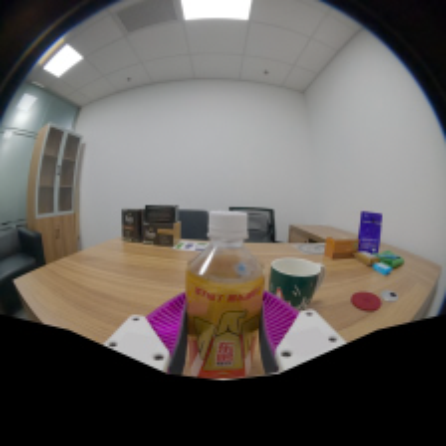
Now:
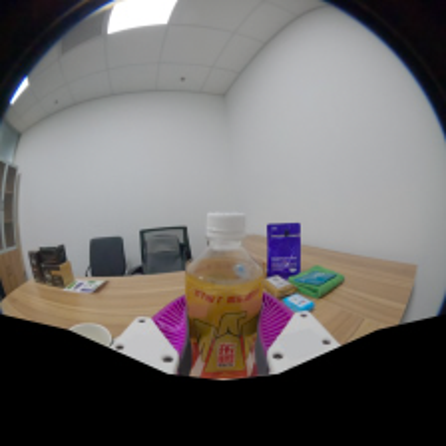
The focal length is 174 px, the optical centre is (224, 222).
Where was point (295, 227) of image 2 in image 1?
[379, 217]
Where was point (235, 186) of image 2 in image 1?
[316, 178]
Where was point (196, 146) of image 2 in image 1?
[282, 136]
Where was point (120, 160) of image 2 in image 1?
[210, 140]
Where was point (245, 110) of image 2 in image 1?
[327, 110]
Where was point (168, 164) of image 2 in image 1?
[257, 150]
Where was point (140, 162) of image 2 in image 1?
[230, 145]
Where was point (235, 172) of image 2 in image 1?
[317, 165]
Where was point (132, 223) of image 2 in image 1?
[219, 200]
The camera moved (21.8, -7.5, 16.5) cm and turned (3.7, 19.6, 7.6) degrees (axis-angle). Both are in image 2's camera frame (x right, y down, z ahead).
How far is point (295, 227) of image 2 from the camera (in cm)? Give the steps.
Match in image 1: (379, 217)
Lens distortion: too large to triangulate
Depth by eye ≈ 55.6 cm
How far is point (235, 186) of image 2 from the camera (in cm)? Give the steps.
Match in image 1: (316, 178)
Lens distortion: too large to triangulate
Depth by eye ≈ 194.3 cm
